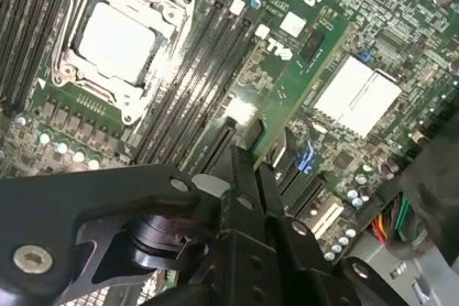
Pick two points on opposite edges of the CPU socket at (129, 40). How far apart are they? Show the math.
Actual size ~ 7.8 cm
Endpoints: (69, 7), (175, 66)
Size in pixels = sqrt((175 - 69)**2 + (66 - 7)**2) = 121 px
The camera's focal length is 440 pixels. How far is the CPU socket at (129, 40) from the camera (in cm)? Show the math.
Depth = focal length * actual size / size in pixels = 440 * 7.8 / 121 = 28.4 cm
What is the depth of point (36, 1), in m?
0.284
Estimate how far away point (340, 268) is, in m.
0.123
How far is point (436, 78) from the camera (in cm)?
29.3
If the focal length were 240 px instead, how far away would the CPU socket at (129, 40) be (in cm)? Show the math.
Depth = focal length * actual size / size in pixels = 240 * 7.8 / 121 = 15.5 cm
